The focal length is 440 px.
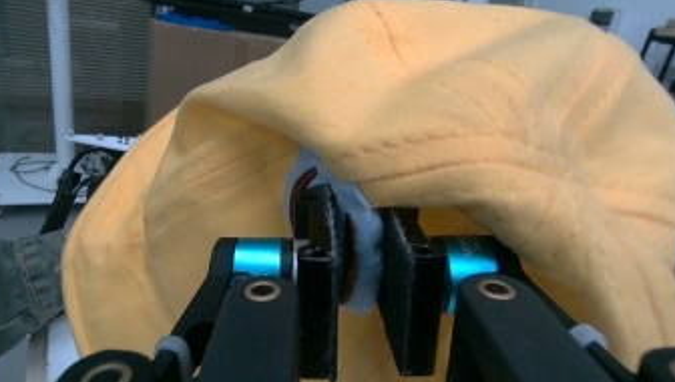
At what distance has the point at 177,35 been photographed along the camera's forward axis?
1697 millimetres

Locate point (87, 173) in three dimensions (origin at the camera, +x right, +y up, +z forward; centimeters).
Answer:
(-27.2, 1.9, 45.6)

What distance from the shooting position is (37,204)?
1.971 meters

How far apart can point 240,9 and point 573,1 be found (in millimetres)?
2988

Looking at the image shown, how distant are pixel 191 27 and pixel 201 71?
0.566ft

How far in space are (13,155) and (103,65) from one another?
2.409ft

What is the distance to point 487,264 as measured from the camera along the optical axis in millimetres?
86

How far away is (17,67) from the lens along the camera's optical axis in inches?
82.47

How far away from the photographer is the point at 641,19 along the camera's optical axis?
2.992m

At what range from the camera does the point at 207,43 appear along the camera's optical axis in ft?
5.755

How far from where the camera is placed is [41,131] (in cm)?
227.0

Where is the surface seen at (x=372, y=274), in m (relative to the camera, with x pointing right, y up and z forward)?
(0.007, -0.018, 0.095)

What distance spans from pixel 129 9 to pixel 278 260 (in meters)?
2.606

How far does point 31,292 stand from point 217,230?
360mm

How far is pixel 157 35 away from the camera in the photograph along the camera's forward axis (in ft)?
5.468

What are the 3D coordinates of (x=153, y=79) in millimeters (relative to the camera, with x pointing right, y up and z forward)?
(-740, 448, 1718)

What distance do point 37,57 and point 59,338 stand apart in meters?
2.249

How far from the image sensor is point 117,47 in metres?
2.283
